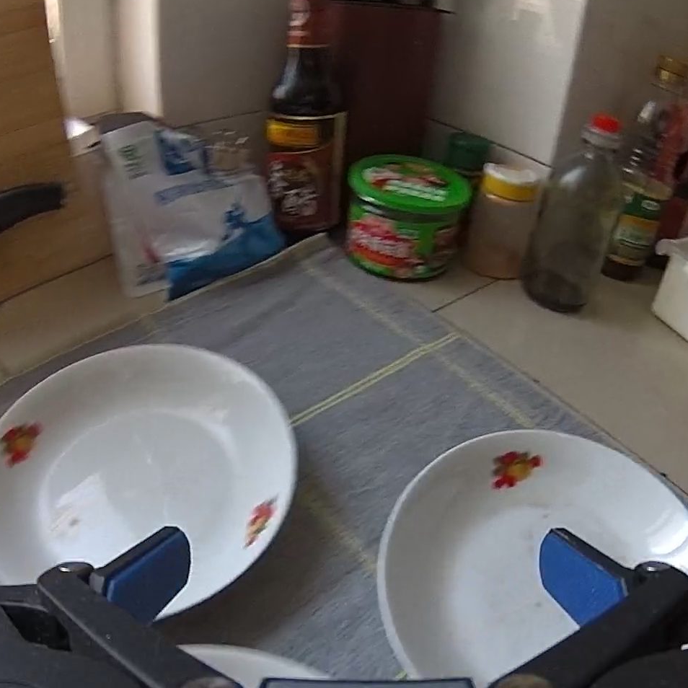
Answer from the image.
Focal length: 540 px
Query: For a narrow frame that holds only half the photo, left or right, which half should go in so the large plate near (129, 443) is excluded?
Result: Right.
Query: Pushing it toward the image centre, which direction does the large plate near (129, 443) go: right or left?
Result: Right.
